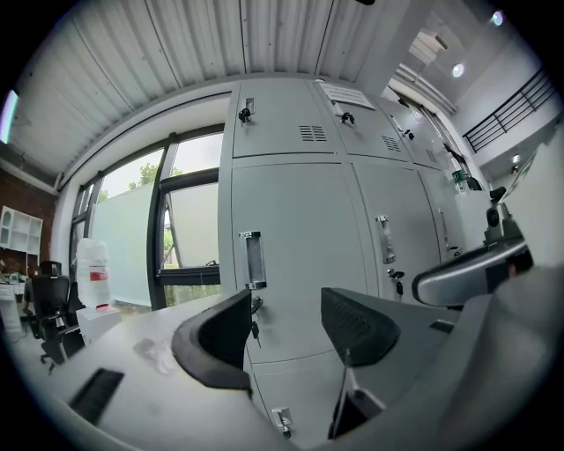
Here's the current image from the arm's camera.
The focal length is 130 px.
Is point (342, 233) nearer the camera than point (182, 188), or is it the reverse?
point (342, 233)
Is point (333, 161) nearer the camera than point (400, 287), or is it the reverse?
point (400, 287)
Is point (189, 199) nearer the camera than point (311, 161), or is it the reverse?
point (311, 161)
is point (205, 144) further away than 95 inches from cam
no
how far is it point (189, 199) to point (333, 161)
(Unit: inches)
49.4 inches
Can you estimate how far point (400, 287) is from point (311, 161)? (Unit: inches)
13.3 inches
